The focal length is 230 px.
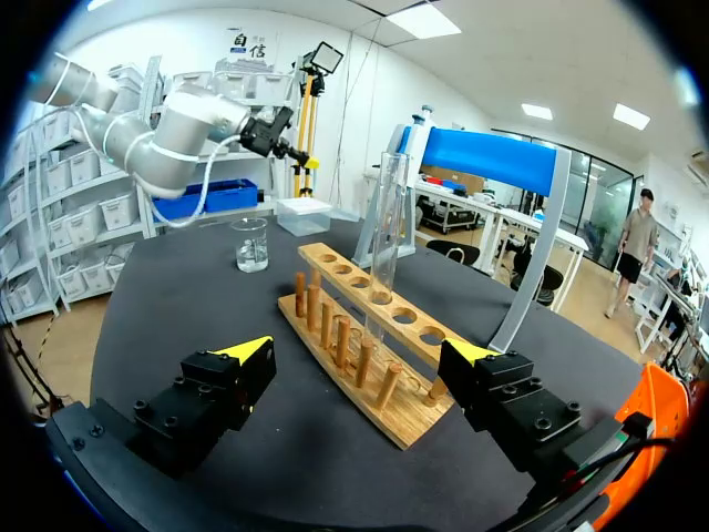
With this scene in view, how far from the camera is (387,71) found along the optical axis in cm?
237.4

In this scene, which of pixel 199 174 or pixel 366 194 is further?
pixel 366 194

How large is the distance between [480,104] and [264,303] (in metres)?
5.60

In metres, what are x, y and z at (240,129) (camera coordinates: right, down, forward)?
(-0.229, -0.251, 0.360)

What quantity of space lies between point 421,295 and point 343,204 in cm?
260.8

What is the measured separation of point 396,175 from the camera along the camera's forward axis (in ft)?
0.50

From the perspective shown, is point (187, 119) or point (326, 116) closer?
point (187, 119)

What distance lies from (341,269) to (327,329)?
0.07m

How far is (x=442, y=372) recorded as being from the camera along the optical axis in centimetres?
10.2

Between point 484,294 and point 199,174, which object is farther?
point 199,174

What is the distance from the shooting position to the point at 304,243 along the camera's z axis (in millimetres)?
517

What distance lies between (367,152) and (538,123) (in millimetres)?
4383

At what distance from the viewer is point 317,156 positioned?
7.783 feet

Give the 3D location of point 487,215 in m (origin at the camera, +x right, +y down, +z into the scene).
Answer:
(1.000, -0.335, 1.601)

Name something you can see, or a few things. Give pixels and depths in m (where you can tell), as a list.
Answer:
- wooden rack (402, 412): 0.170 m
- pale box (301, 214): 0.530 m
- beaker (250, 245)
- clear test tube (388, 245)

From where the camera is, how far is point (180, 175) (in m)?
0.28

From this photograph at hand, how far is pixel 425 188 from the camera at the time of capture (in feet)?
6.23

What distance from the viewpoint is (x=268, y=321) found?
280mm
